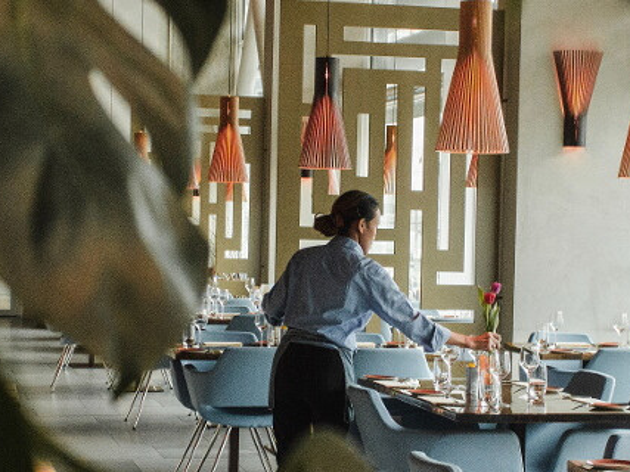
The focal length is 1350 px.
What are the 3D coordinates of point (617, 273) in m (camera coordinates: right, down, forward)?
(2.22, 0.28, 9.89)

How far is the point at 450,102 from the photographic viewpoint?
6.61 meters

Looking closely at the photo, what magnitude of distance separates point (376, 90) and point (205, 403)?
2.37m

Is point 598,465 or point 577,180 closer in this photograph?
point 598,465

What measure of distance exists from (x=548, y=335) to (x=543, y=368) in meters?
2.81

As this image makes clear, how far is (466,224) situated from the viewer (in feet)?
32.9

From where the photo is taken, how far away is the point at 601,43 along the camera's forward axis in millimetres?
9777

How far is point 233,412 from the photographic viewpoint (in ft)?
23.0

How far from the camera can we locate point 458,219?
8.52 metres

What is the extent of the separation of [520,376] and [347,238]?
2.27m

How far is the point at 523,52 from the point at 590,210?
4.21ft

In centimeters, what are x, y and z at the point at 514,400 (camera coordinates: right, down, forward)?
(84, 69, 568)

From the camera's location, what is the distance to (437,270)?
8.43 m

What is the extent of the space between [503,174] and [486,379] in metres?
4.49

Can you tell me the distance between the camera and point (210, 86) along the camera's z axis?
206mm

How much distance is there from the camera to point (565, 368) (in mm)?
8012

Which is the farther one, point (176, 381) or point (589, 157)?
point (589, 157)

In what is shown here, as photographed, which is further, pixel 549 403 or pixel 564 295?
pixel 564 295

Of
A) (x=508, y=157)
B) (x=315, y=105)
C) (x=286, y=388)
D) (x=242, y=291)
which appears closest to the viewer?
(x=286, y=388)

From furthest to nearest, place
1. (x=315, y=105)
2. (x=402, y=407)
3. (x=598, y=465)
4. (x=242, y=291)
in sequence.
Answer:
(x=242, y=291)
(x=315, y=105)
(x=402, y=407)
(x=598, y=465)

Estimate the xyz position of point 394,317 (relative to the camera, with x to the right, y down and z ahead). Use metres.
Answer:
(0.33, 0.33, 5.53)

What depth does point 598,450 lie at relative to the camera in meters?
5.92

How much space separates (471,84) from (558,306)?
12.0 feet
